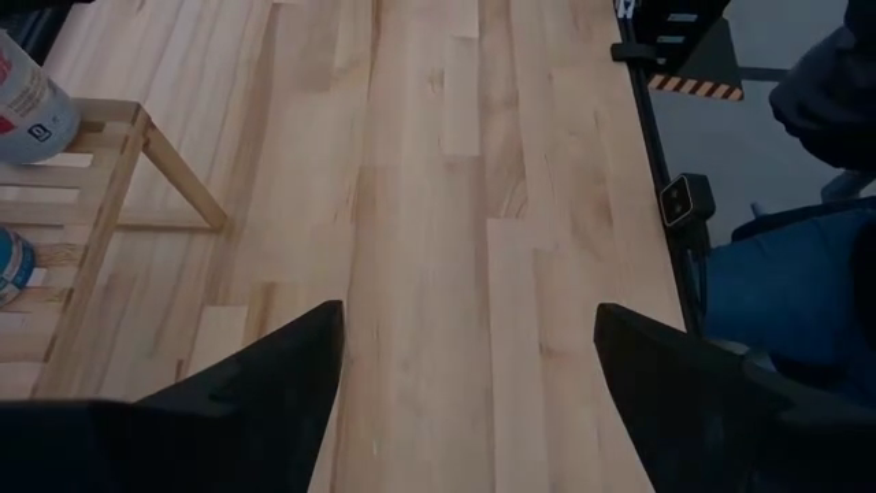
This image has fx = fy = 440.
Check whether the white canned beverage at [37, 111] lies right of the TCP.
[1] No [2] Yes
[1]

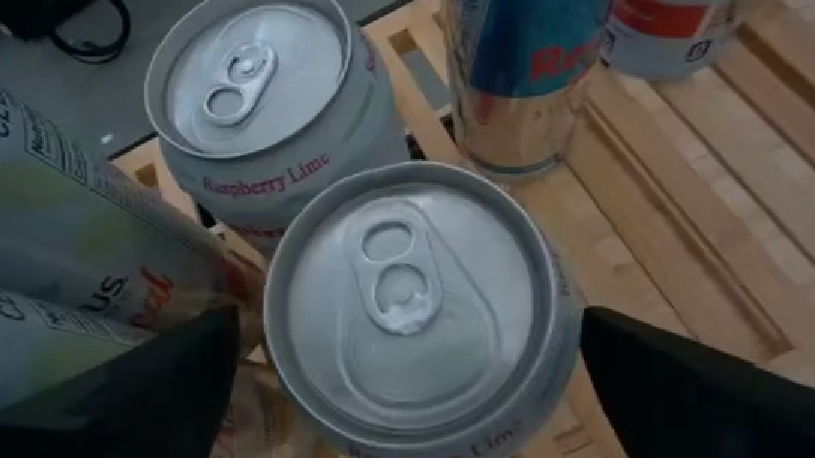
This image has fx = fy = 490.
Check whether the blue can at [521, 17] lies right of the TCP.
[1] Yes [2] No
[1]

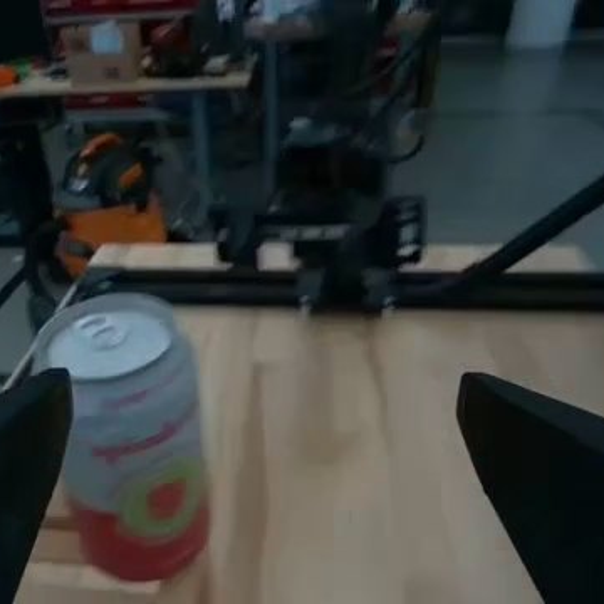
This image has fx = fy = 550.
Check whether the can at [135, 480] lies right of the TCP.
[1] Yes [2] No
[2]

